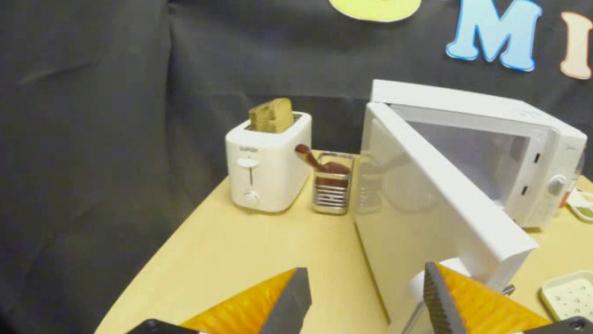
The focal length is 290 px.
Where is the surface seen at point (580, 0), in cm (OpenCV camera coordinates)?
(103.5, -74.4, 46.2)

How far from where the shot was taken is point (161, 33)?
71.7cm

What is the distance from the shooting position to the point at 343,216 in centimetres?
56.8

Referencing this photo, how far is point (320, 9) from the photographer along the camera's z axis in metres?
0.73

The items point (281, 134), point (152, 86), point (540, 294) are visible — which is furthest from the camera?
point (152, 86)

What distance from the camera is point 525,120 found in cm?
37.3

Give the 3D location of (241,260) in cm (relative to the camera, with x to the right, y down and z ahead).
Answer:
(-9.9, 17.6, 44.8)

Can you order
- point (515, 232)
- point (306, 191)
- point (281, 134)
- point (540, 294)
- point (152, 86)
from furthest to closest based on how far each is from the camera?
point (152, 86)
point (306, 191)
point (281, 134)
point (540, 294)
point (515, 232)

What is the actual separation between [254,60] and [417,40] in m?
0.52

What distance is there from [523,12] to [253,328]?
1.13 meters

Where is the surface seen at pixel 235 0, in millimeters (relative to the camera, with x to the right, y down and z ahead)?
(-227, -569, 728)

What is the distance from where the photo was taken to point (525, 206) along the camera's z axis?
43.1 cm

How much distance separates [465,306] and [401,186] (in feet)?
0.68

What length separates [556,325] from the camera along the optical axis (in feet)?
0.17

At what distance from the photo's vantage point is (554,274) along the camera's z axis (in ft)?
1.06

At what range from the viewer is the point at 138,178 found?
769 mm

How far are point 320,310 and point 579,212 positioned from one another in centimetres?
68.9

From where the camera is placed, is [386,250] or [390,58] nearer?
[386,250]

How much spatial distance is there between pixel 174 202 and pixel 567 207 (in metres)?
1.25

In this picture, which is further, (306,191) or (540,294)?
(306,191)

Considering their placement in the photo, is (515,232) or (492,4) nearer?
(515,232)

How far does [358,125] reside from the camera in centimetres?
88.2

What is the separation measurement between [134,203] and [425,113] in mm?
823
